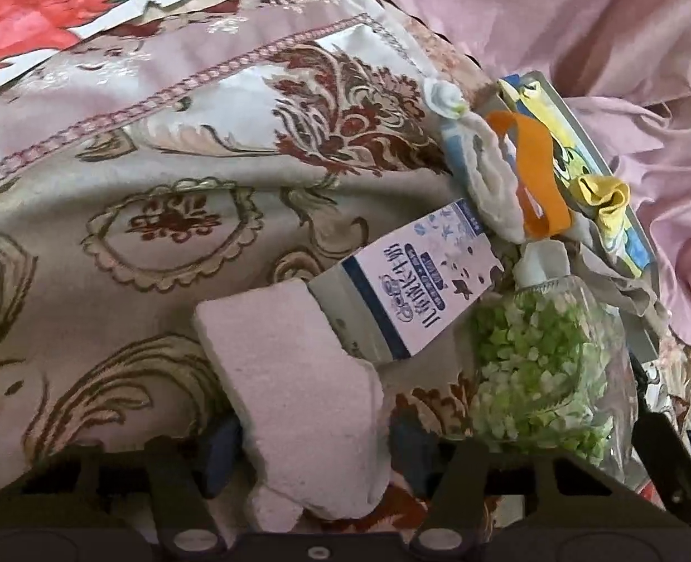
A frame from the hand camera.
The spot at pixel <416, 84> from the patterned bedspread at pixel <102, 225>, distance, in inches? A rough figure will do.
~11 inches
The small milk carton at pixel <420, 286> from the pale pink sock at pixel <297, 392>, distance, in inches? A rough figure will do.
~4 inches
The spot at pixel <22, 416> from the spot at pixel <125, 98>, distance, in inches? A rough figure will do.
~6 inches
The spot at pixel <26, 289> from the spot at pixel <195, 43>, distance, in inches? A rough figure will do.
~7 inches
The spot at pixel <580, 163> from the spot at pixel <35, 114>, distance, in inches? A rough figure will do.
~25 inches
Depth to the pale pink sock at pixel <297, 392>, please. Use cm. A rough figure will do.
~13 centimetres
